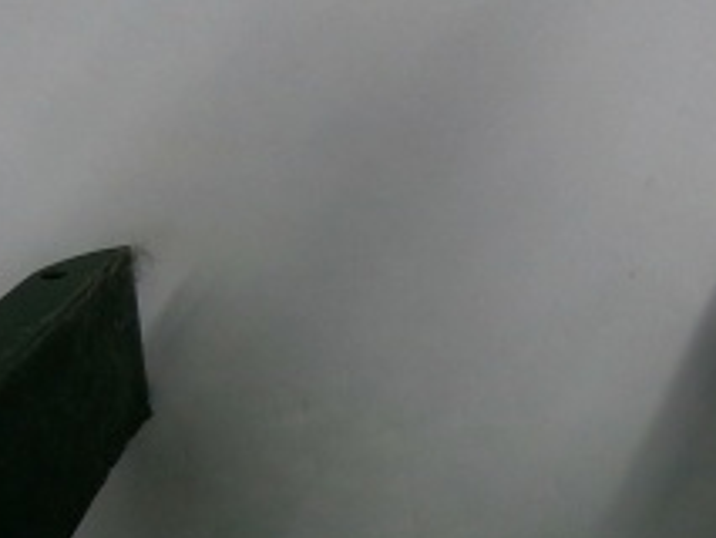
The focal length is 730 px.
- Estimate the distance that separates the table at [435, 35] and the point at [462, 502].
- 68 mm.
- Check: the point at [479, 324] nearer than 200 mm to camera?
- Yes.
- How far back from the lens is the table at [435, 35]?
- 111 mm.
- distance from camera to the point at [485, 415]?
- 98 mm.
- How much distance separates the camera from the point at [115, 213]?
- 107 mm.
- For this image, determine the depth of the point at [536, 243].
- 103 mm.
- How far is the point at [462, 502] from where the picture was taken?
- 96 mm.
